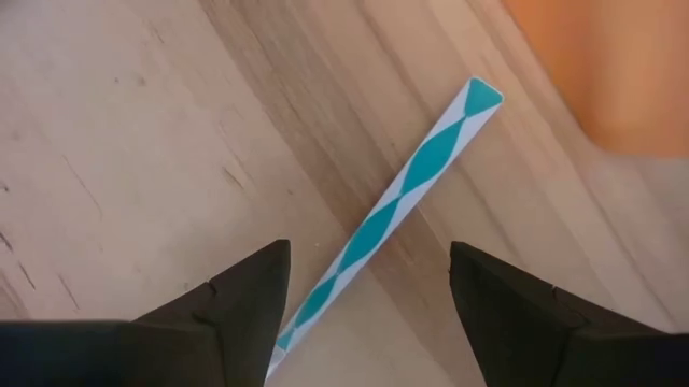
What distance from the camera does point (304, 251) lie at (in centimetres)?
12.8

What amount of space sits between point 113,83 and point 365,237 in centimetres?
10.4

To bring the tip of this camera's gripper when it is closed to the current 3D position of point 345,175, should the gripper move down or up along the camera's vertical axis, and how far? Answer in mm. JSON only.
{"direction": "up", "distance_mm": 26}

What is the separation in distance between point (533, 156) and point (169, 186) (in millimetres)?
136

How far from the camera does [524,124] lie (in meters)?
0.134

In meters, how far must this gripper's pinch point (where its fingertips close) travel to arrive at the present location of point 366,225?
0.015

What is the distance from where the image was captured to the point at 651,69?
106 millimetres

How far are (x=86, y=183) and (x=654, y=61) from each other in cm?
19.0

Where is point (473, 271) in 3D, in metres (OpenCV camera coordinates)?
(0.034, 0.019, 0.089)

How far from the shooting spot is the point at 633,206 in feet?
0.450

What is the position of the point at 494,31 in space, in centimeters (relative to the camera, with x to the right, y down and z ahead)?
(5.9, -6.3, 13.3)

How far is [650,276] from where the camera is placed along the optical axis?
13.8cm

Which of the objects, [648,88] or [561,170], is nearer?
[648,88]

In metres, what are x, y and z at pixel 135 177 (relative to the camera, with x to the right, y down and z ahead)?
(-0.073, -0.006, 0.123)

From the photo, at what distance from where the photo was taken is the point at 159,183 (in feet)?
0.407

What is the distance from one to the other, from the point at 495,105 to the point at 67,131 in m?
0.150

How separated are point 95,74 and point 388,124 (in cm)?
10.6

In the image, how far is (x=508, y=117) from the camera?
133 millimetres

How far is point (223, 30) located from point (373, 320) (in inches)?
4.71

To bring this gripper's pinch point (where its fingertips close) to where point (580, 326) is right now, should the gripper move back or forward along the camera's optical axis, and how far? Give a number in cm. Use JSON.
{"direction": "back", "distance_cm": 5.0}

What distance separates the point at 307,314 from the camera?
0.122m

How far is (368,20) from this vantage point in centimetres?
12.9

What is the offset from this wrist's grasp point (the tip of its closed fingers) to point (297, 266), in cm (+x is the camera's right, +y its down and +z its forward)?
(-2.6, 0.7, 1.9)

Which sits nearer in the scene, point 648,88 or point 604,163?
point 648,88
